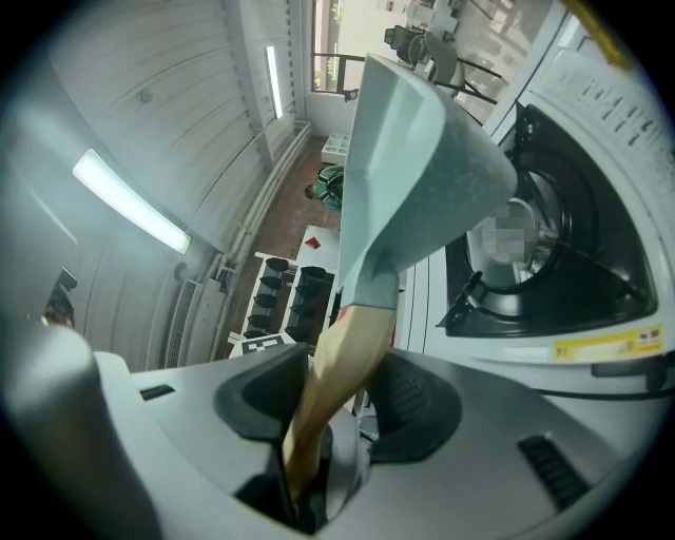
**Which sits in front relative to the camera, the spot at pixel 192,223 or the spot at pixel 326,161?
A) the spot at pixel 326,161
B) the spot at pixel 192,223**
B

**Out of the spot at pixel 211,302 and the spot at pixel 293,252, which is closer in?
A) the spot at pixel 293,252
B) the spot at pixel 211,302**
B

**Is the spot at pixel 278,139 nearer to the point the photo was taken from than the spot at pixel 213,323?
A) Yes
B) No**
B

